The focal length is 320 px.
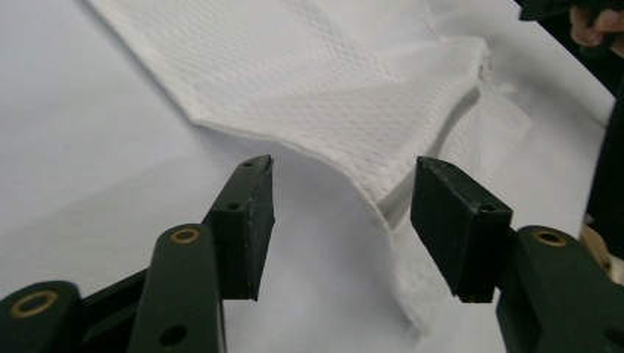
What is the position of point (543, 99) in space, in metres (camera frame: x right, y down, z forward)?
(0.258, -0.087, 0.353)

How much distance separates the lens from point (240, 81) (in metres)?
0.190

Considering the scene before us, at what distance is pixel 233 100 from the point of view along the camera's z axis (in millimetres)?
182

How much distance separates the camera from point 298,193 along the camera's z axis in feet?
0.568

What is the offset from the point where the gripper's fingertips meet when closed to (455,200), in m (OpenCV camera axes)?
(0.027, 0.004, -0.031)

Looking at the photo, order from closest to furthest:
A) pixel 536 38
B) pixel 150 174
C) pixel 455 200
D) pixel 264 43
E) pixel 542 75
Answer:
pixel 455 200 < pixel 150 174 < pixel 264 43 < pixel 542 75 < pixel 536 38

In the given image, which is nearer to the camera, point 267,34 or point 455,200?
point 455,200

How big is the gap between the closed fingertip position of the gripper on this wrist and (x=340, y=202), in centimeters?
7.0

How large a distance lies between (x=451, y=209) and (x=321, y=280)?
90 millimetres

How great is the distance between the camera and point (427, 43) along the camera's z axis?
303mm

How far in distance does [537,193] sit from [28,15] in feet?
1.190

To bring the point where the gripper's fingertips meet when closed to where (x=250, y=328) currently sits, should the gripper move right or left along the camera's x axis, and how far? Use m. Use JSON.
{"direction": "left", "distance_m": 0.036}

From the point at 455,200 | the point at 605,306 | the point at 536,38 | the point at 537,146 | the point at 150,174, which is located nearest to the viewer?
the point at 605,306

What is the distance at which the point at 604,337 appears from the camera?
47 millimetres

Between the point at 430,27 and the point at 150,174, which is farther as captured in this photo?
the point at 430,27

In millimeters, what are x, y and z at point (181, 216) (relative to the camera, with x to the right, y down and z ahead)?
(-59, 18, 143)

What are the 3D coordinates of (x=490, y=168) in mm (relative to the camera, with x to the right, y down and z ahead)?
(144, -7, 257)

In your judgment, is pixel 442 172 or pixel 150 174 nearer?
pixel 442 172

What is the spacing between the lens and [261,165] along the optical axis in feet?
0.342

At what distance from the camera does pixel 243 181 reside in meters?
0.092

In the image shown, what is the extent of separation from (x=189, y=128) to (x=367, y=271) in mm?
119

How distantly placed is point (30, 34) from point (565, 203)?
393mm

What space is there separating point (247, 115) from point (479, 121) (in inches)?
8.05

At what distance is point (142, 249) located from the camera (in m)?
0.131

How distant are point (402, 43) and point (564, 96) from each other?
0.243 meters

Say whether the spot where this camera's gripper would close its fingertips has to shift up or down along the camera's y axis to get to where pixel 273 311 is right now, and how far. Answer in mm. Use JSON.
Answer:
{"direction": "down", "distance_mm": 57}

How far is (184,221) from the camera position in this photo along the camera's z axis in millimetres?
143
